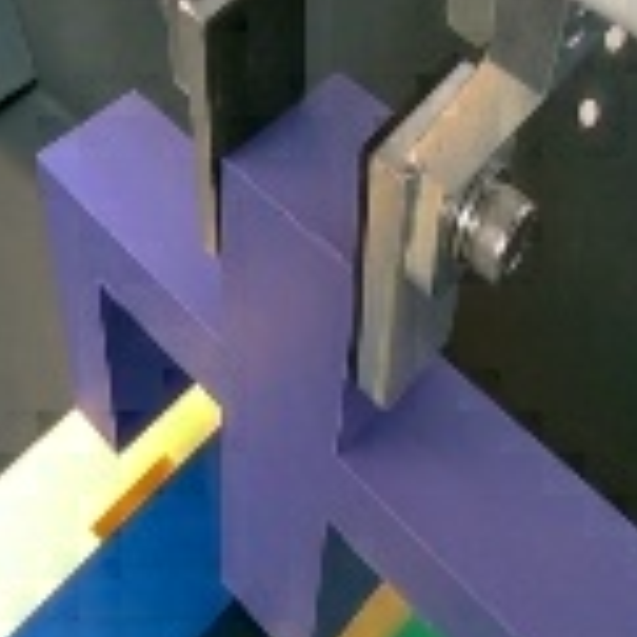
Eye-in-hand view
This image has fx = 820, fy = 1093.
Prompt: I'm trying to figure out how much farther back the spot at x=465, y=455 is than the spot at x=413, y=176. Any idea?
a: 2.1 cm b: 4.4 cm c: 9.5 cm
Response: b: 4.4 cm

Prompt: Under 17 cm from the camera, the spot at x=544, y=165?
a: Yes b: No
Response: b: No

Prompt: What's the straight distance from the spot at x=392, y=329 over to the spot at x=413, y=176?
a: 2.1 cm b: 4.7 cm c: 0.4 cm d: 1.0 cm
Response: a: 2.1 cm

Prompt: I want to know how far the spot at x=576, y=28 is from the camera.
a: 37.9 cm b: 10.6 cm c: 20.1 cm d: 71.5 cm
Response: b: 10.6 cm

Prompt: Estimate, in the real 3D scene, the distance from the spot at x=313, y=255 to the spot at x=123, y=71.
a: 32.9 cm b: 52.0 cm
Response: a: 32.9 cm

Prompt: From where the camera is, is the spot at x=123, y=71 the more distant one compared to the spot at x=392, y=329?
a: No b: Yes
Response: b: Yes

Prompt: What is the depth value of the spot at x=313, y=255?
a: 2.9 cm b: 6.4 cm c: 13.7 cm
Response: c: 13.7 cm

